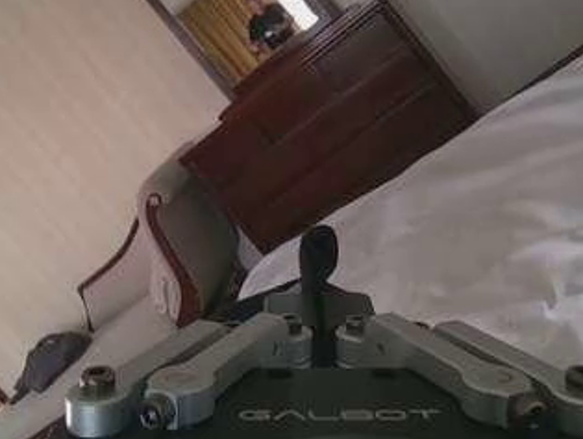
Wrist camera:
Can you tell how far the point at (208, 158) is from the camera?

3242 mm

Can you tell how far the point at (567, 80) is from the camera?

1396 mm

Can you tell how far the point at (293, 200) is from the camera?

3244 mm

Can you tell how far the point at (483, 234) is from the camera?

1073 mm

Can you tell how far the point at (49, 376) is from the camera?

3749 mm

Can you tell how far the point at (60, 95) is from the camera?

3738 mm

